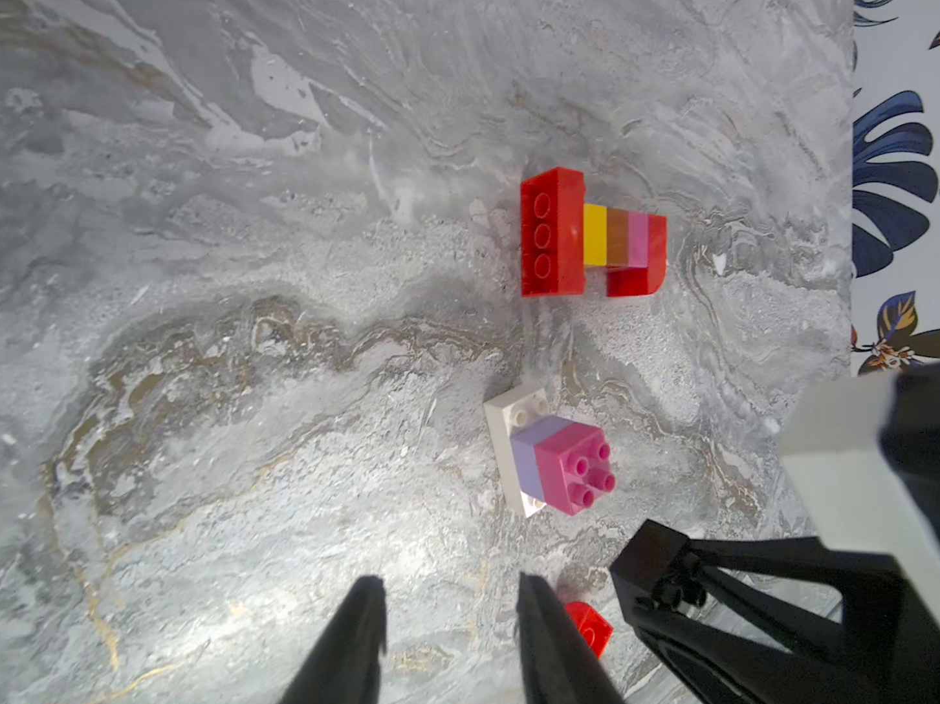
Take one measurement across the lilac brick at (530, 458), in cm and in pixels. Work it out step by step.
Real size: about 4.0 cm
Opposite edges: (520, 488), (546, 416)
Size in the image = sqrt((546 - 520)^2 + (488 - 416)^2) = 77 px
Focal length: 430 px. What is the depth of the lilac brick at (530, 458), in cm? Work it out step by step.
Distance from the camera = focal length * real size / size in the image = 430 * 4.0 / 77 = 22.3 cm
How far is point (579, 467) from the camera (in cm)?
21.2
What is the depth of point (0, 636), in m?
0.151
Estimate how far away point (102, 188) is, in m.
0.157
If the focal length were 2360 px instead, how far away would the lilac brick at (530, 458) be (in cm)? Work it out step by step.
Distance from the camera = focal length * real size / size in the image = 2360 * 4.0 / 77 = 122.6 cm
